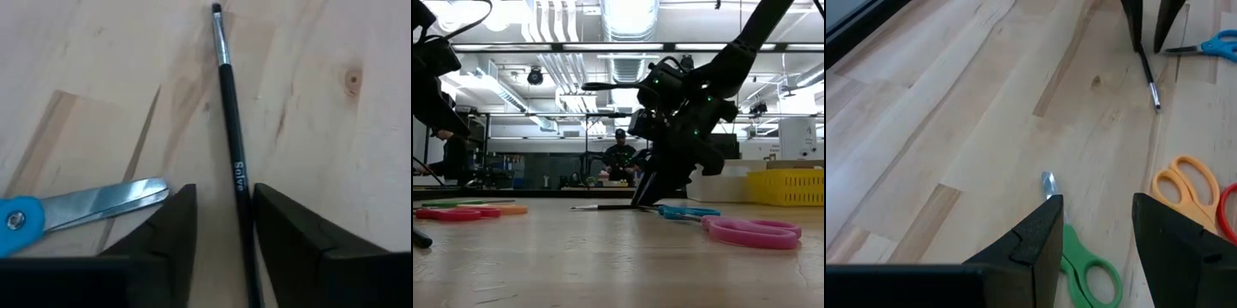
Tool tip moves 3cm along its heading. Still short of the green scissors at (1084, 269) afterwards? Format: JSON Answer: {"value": true}
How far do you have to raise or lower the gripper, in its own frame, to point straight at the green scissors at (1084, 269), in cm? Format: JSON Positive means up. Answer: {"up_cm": -8.8}
